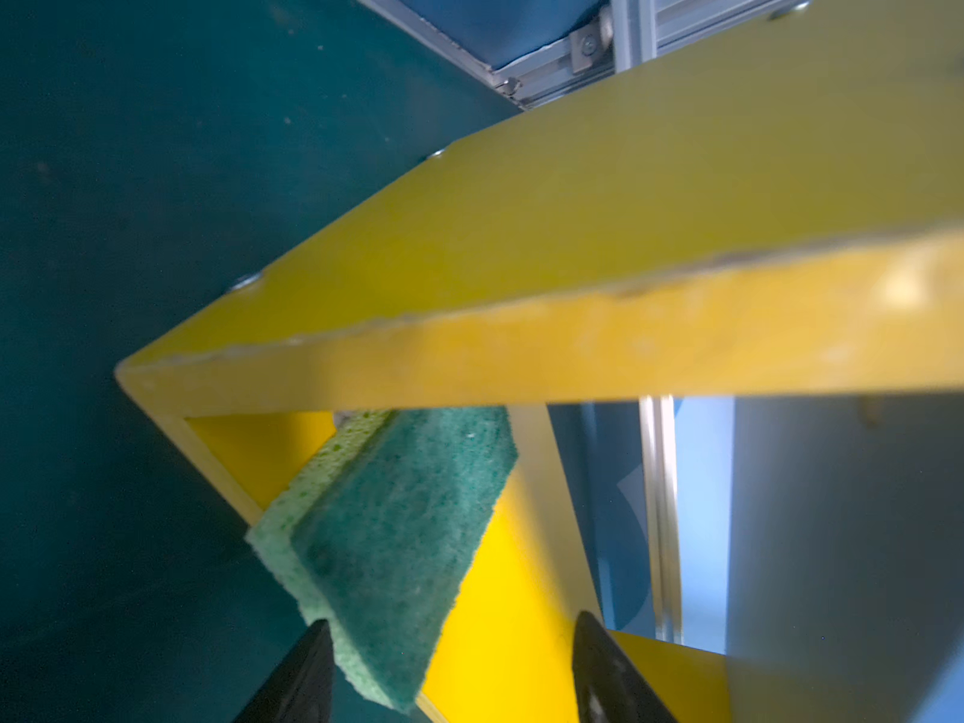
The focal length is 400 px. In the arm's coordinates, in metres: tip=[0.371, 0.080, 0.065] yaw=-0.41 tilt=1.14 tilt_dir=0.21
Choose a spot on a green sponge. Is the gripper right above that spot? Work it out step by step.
Green sponge: pixel (396, 550)
Where the gripper would land: (362, 614)
Offset right in the picture ≈ 0.013 m
Offset up in the picture ≈ 0.012 m
Picture right, in the arm's axes = (cos(yaw), sin(yaw)) = (cos(-0.41), sin(-0.41)) = (0.917, -0.399)
Picture up, in the arm's axes = (-sin(yaw), cos(yaw)) = (0.399, 0.917)
Move = offset right × picture right + offset up × picture up = 0.013 × (0.917, -0.399) + 0.012 × (0.399, 0.917) = (0.017, 0.006) m
Goal = tip + move = (0.371, 0.080) + (0.017, 0.006) = (0.388, 0.086) m
Distance to move = √(0.017² + 0.006²) = 0.018 m
Lined up (within 0.02 m)? 0.018 < 0.02, so yes
